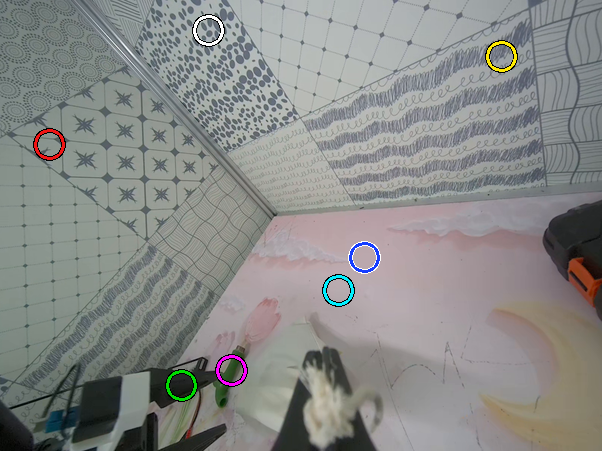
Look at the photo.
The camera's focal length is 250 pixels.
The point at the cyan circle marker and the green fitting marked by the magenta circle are 282 millimeters apart.
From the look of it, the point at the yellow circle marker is 323 millimeters from the camera.
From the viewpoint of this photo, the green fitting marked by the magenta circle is 564 millimeters away.
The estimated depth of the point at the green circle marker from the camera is 320 millimeters.
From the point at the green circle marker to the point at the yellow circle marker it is 576 millimeters.
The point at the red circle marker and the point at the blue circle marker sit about 763 millimeters from each other.
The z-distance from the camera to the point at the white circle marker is 545 millimeters.
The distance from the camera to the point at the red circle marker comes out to 623 millimeters.
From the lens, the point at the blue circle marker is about 556 millimeters away.
